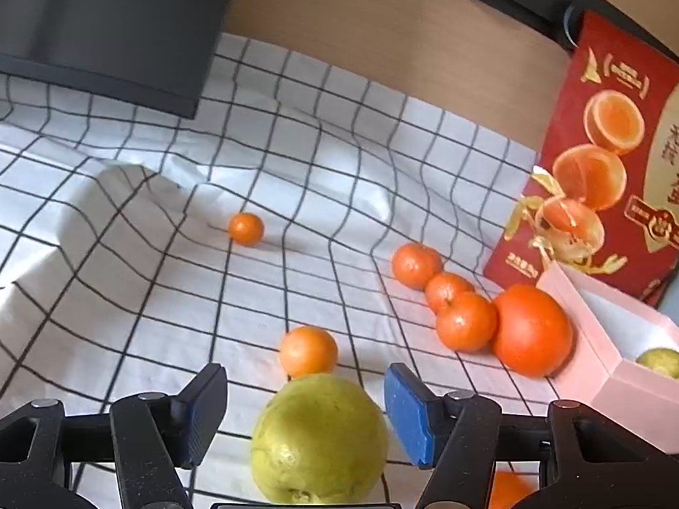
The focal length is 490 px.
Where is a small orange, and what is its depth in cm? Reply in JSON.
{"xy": [307, 350], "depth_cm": 27.1}
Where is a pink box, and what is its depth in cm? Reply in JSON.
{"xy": [675, 415], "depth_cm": 31.4}
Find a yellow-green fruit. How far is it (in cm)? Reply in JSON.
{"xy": [318, 438], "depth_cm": 17.6}
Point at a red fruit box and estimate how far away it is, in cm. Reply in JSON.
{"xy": [643, 133], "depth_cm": 44.6}
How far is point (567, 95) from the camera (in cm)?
46.9
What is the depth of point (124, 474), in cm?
6.9
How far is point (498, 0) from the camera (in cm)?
47.4
